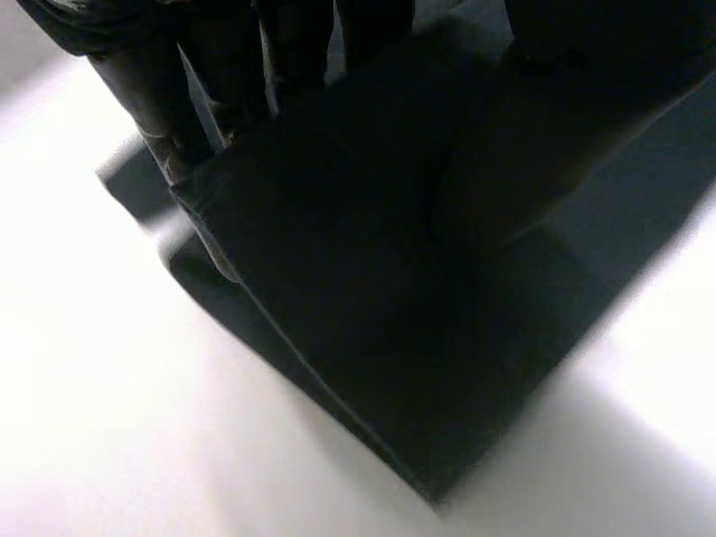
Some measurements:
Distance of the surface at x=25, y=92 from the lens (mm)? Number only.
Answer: 570
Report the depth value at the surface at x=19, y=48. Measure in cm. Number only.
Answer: 58.6
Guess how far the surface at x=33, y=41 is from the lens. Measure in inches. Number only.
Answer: 23.2
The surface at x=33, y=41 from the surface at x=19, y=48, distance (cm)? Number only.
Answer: 1.9
